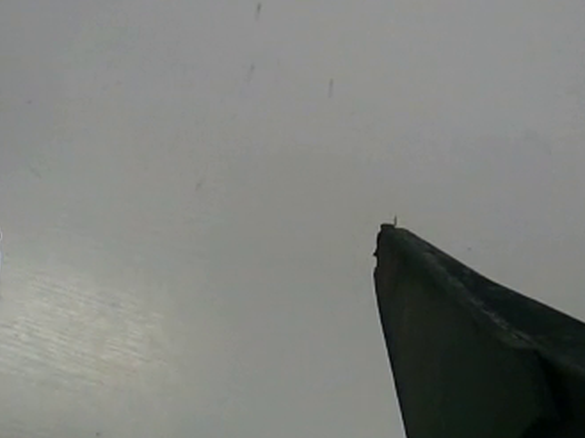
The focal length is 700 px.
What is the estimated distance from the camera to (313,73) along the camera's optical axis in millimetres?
558

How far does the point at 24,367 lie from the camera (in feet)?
1.47

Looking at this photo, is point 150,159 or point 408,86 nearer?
point 150,159

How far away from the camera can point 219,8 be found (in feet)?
1.82

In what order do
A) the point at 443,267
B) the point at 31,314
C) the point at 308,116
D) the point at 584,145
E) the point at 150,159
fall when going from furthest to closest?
1. the point at 584,145
2. the point at 308,116
3. the point at 150,159
4. the point at 31,314
5. the point at 443,267

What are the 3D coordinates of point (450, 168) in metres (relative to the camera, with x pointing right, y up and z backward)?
(0.122, 0.040, -0.562)

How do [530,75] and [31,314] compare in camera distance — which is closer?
[31,314]

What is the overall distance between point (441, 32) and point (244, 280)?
275mm

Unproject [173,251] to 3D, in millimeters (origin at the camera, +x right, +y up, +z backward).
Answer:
(-84, -23, -491)

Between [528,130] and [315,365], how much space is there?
10.42 inches

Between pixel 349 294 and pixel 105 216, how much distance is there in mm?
182

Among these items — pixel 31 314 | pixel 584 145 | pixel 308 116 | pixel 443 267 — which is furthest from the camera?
pixel 584 145

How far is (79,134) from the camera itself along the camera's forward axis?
1.637 feet

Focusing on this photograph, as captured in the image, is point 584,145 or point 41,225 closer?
point 41,225

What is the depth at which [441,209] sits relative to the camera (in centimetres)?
55.0

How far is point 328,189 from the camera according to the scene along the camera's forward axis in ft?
1.75

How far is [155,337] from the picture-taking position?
1.549 ft

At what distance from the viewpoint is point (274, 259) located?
0.51 m

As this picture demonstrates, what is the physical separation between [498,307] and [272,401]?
0.40 meters

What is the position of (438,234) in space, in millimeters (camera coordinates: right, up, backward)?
(108, -10, -543)

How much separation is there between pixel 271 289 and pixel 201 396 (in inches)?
3.42

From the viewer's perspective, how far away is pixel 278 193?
1.713ft
